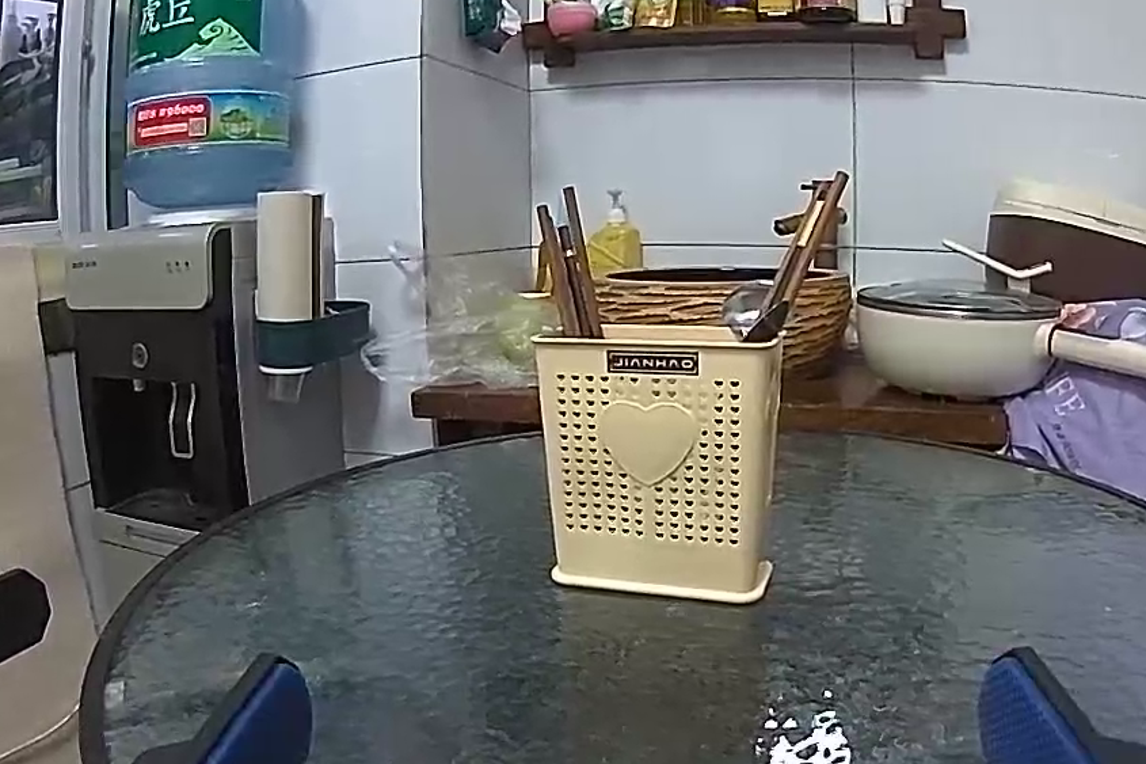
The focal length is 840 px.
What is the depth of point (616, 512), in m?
0.498
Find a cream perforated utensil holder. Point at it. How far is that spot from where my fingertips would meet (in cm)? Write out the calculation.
Where the fingertips would meet: at (649, 642), depth ≈ 12.9 cm
Cream perforated utensil holder: at (661, 422), depth ≈ 47.3 cm
Forward = object depth - fingertip depth = 47.3 - 12.9 = 34.4 cm
Right of the fingertips ≈ 1.0 cm
Down from the fingertips ≈ -3.0 cm
Straight-line distance = sqrt(forward^2 + right^2 + down^2) = sqrt(34.4^2 + 1.0^2 + (-3.0)^2) = 34.5 cm
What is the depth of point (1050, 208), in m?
1.092
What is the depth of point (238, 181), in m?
1.039
